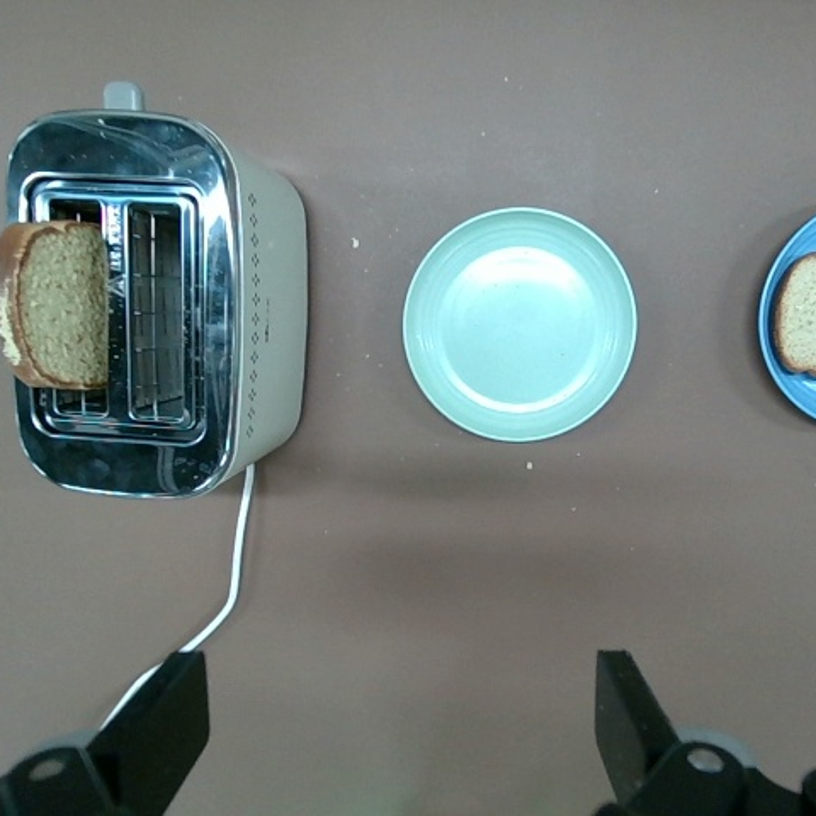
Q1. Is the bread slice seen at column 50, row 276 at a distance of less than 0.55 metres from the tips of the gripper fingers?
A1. Yes

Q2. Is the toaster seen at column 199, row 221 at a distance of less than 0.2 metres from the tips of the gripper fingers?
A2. No

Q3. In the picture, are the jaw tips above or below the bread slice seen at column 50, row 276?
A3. Below

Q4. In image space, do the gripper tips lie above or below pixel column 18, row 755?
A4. Above

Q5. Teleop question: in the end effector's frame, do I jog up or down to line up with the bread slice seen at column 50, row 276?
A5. Up

